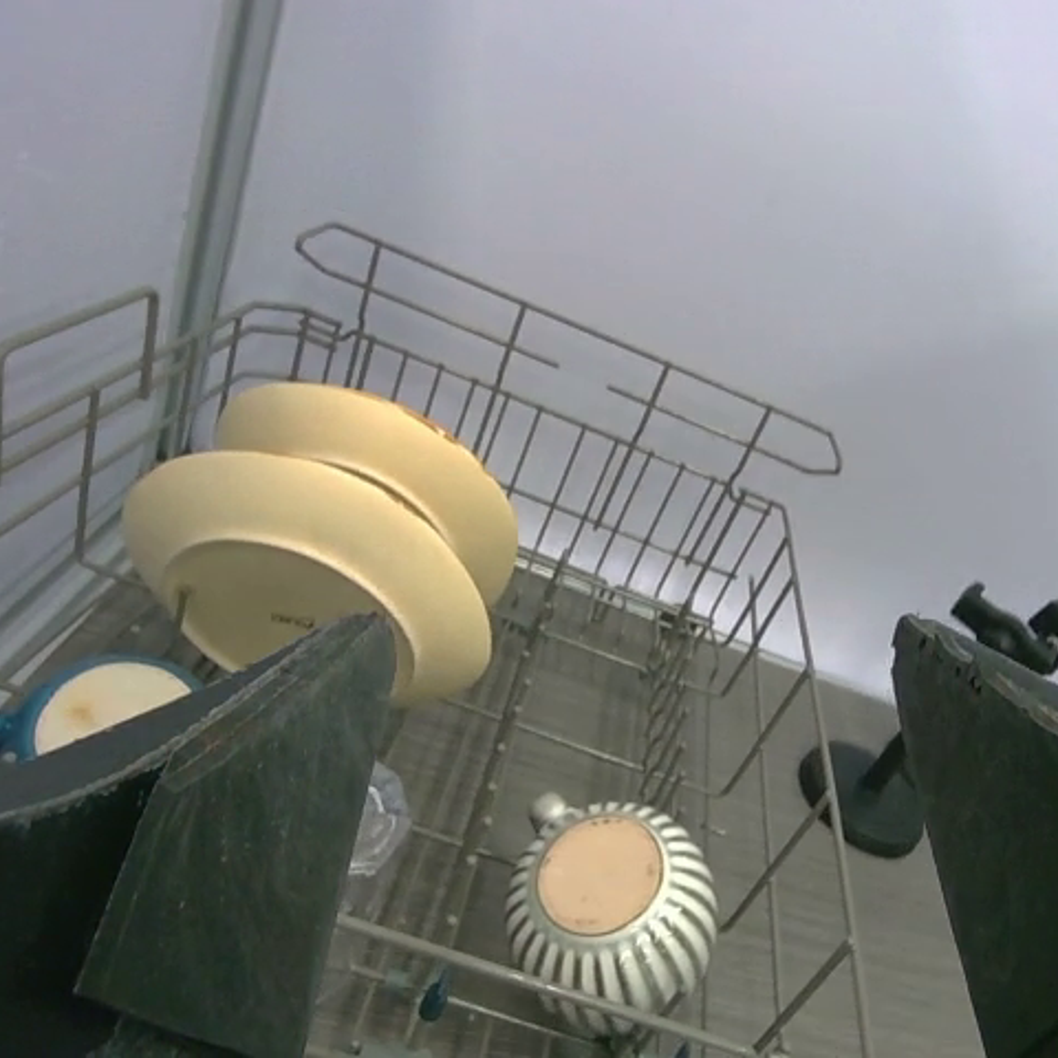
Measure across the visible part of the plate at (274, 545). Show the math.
Physical size ≈ 18.5 cm
Opposite edges: (125, 536), (484, 606)
Size in pixels = √((484 − 125)² + (606 − 536)²) = 366 px
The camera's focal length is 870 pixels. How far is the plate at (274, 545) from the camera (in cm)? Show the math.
Depth = focal length × physical size ÷ size in pixels = 870 × 18.5 ÷ 366 = 44.0 cm
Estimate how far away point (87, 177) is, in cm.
49.1
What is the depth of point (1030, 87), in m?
0.628
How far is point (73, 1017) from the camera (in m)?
0.071
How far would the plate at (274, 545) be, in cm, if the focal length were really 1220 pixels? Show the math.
Depth = focal length × physical size ÷ size in pixels = 1220 × 18.5 ÷ 366 = 61.7 cm
